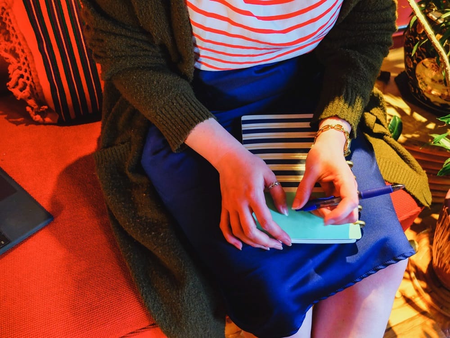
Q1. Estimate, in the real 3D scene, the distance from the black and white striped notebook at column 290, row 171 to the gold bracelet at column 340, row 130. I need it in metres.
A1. I'd say 0.096 metres.

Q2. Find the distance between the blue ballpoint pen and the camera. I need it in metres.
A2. Its depth is about 0.690 metres.

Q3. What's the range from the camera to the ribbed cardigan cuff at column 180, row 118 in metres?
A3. 0.719 metres from the camera.

